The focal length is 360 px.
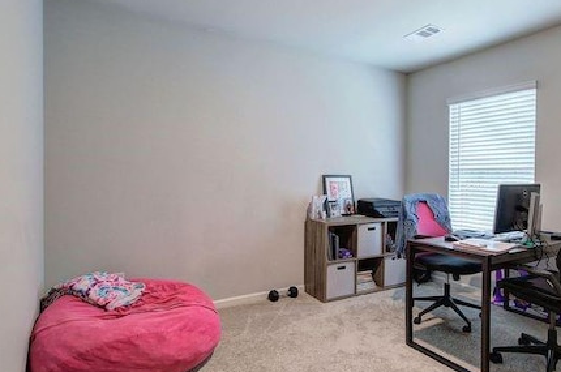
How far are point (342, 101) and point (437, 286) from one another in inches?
93.1

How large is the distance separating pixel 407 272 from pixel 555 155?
171cm

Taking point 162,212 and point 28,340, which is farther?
point 162,212

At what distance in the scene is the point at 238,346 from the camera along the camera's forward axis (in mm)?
2650

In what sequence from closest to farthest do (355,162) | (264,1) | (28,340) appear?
(28,340) → (264,1) → (355,162)

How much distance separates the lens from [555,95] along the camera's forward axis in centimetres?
287

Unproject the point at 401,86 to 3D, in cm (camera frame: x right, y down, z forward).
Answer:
(157, -128, 448)

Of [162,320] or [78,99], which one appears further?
[78,99]

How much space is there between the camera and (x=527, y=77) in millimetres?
3084

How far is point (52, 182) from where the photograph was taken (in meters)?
2.85

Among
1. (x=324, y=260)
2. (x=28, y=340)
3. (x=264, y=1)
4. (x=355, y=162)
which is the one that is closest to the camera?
(x=28, y=340)

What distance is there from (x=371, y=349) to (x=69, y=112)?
2.84 m

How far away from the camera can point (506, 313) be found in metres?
3.01

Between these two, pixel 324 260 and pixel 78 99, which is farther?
pixel 324 260

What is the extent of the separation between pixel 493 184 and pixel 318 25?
2.32 m

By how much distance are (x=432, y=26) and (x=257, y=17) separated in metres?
1.53

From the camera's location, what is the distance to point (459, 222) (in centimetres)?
383

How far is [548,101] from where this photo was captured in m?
2.92

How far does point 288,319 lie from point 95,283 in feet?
4.94

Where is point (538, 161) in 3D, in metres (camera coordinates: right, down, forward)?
(2.33, -0.22, 3.00)

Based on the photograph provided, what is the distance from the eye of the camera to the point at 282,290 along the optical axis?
3727 mm

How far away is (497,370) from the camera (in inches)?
85.3

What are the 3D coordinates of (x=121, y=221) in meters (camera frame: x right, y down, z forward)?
(-1.26, 0.29, 3.08)
